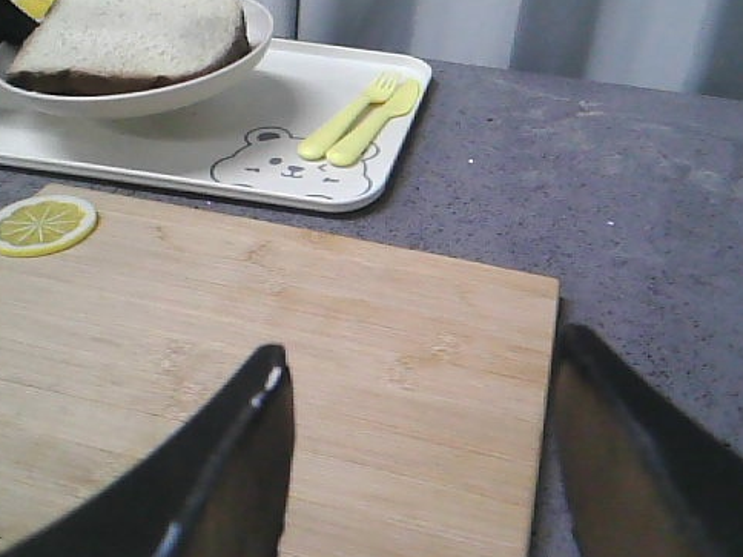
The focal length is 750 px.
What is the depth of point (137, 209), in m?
0.462
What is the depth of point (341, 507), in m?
0.299
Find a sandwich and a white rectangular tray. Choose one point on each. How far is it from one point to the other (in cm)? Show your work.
Sandwich: pixel (117, 34), depth ≈ 56.2 cm
White rectangular tray: pixel (229, 145), depth ≈ 56.1 cm
Offset in the image plane ≈ 11.6 cm
Depth offset = 56.2 − 56.1 = 0.1 cm
Total distance = √(offset in the image plane² + depth offset²) = √(11.6² + 0.1²) = 11.6 cm
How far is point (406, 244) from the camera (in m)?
0.475
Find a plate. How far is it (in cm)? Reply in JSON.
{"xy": [184, 94], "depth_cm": 52.4}
